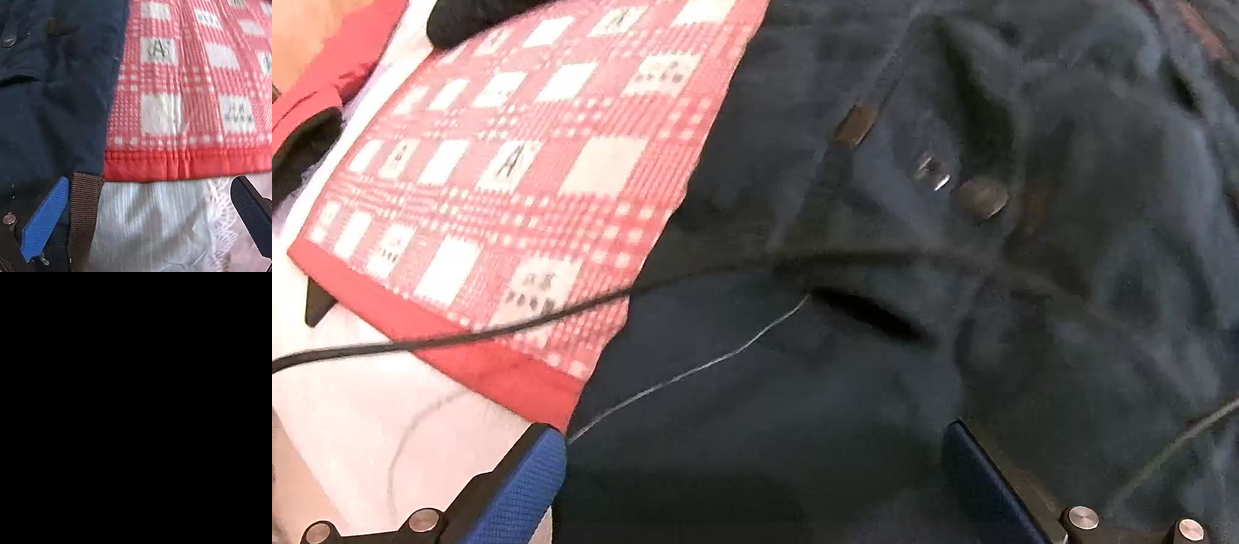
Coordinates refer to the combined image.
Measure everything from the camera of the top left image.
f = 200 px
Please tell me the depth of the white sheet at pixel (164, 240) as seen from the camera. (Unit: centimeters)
around 15.5 cm

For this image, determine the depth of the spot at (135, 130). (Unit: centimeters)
around 18.7 cm

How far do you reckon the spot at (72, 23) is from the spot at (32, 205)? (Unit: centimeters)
around 18.6 cm

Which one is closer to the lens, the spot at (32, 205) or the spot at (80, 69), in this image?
the spot at (32, 205)

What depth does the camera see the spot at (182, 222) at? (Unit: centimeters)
around 16.0 cm

